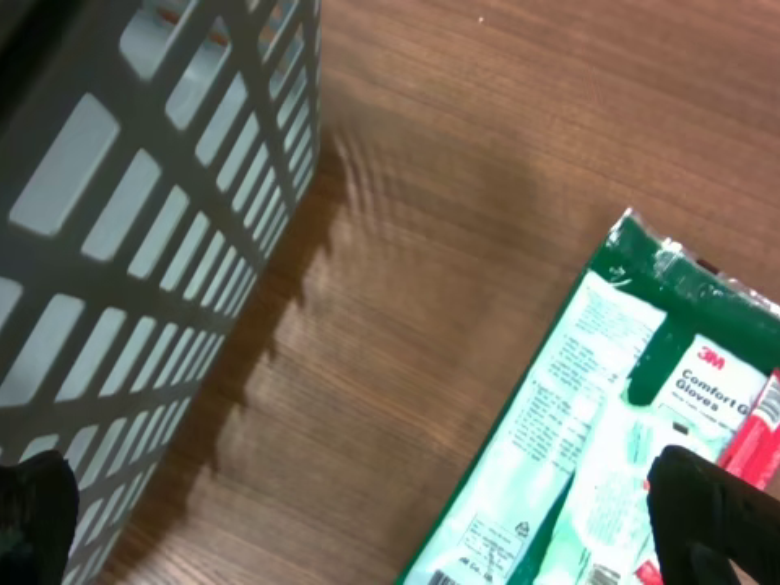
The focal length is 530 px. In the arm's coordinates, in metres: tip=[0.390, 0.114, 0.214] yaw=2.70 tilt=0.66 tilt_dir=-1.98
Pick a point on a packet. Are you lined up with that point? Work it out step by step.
Packet: at (650, 306)
Going straight down, the gripper lands at: (382, 425)
Offset right in the picture ≈ 0.164 m
Offset up in the picture ≈ 0.072 m
Picture right, in the arm's axes = (cos(yaw), sin(yaw)) = (cos(2.70), sin(2.70)) = (-0.904, 0.427)
Picture up, in the arm's axes = (-sin(yaw), cos(yaw)) = (-0.427, -0.904)
Move = offset right × picture right + offset up × picture up = 0.164 × (-0.904, 0.427) + 0.072 × (-0.427, -0.904) = (-0.179, 0.005) m
Target = tip + move = (0.390, 0.114) + (-0.179, 0.005) = (0.211, 0.119) m
Length of the move = √((-0.179)² + 0.005²) = 0.179 m
Lined up (within 0.02 m)? 0.179 ≥ 0.02, so no
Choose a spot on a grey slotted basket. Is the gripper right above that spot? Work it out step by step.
Grey slotted basket: at (43, 301)
Going straight down, the gripper lands at: (382, 425)
Offset right in the picture ≈ -0.079 m
Offset up in the picture ≈ 0.037 m
Picture right, in the arm's axes = (cos(yaw), sin(yaw)) = (cos(2.70), sin(2.70)) = (-0.904, 0.427)
Picture up, in the arm's axes = (-sin(yaw), cos(yaw)) = (-0.427, -0.904)
Move = offset right × picture right + offset up × picture up = -0.079 × (-0.904, 0.427) + 0.037 × (-0.427, -0.904) = (0.056, -0.067) m
Target = tip + move = (0.390, 0.114) + (0.056, -0.067) = (0.446, 0.047) m
Length of the move = √(0.056² + (-0.067)²) = 0.087 m
Lined up (within 0.02 m)? 0.087 ≥ 0.02, so no
